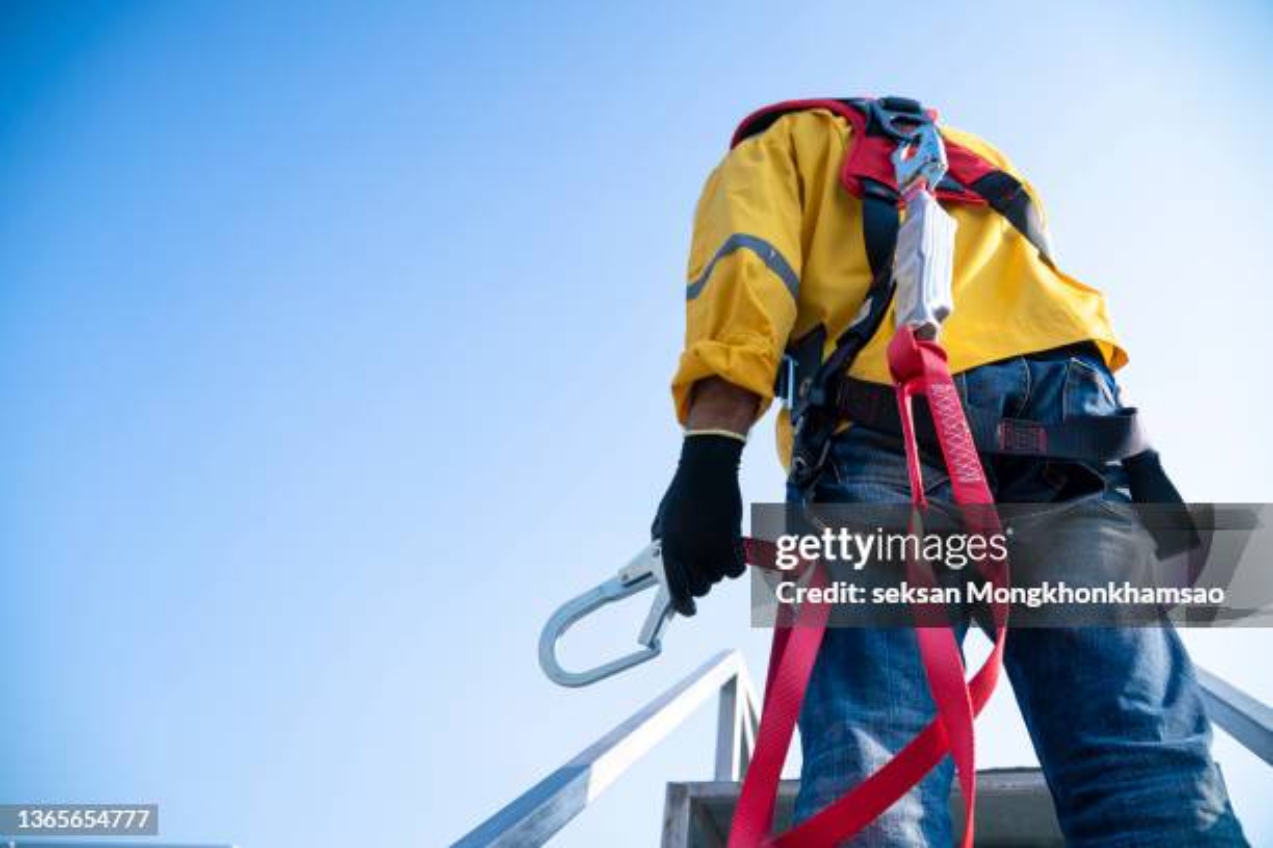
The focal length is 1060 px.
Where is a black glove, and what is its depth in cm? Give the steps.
Pixel: (702, 520)
Opposite edges: (689, 614), (714, 435)
Size in pixels = √((714 − 689)² + (614 − 435)²) = 181 px
Physical size ≈ 23.5 cm
Distance from the camera = focal length × physical size ÷ size in pixels = 1060 × 23.5 ÷ 181 = 137.6 cm
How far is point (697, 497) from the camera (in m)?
1.384
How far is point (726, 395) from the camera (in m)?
1.386
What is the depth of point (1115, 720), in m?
1.139
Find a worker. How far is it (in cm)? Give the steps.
Pixel: (999, 360)
Opposite edges: (756, 117), (1105, 840)
Size in pixels = √((1105 − 756)² + (840 − 117)²) = 803 px
Physical size ≈ 103.3 cm
Distance from the camera = focal length × physical size ÷ size in pixels = 1060 × 103.3 ÷ 803 = 136.4 cm
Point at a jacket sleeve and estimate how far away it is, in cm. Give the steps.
Pixel: (743, 269)
Opposite edges: (683, 422), (774, 123)
Size in pixels = √((774 − 683)² + (422 − 123)²) = 313 px
Physical size ≈ 41.4 cm
Distance from the camera = focal length × physical size ÷ size in pixels = 1060 × 41.4 ÷ 313 = 140.2 cm
